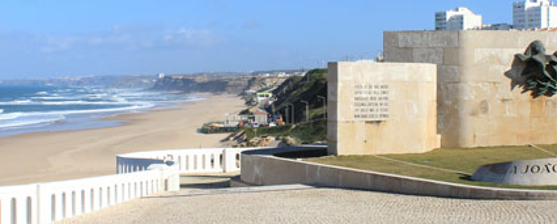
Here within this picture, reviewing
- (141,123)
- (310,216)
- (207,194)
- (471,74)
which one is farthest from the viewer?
(141,123)

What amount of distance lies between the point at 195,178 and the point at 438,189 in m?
7.48

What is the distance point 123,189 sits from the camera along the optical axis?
1395 cm

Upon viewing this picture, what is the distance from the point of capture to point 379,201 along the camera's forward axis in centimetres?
1316

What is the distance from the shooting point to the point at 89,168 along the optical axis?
32.3 metres

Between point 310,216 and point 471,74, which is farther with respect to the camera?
point 471,74

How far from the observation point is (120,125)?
209ft

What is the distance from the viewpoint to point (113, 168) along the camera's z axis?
3177 cm

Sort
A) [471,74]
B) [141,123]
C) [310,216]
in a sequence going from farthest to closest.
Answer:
[141,123] → [471,74] → [310,216]

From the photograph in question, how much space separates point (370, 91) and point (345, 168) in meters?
3.15

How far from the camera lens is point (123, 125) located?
6361 cm

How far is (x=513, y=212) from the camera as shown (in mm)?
11366

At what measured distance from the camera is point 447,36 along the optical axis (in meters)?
19.7

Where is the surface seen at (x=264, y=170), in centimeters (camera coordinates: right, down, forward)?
(-29, 128, 1794)

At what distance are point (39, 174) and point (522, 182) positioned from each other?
22.0 metres

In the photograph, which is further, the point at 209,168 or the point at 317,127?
the point at 317,127

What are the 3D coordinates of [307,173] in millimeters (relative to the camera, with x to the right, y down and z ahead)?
(590, 1221, 16289)

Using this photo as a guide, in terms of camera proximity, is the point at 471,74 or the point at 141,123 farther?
the point at 141,123

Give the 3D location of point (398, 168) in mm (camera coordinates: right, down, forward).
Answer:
(2314, 1086, 15764)

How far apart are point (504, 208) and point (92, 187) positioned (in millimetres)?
6301

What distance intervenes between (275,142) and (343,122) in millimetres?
26251

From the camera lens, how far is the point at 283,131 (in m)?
49.5

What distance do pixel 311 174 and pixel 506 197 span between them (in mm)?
4556
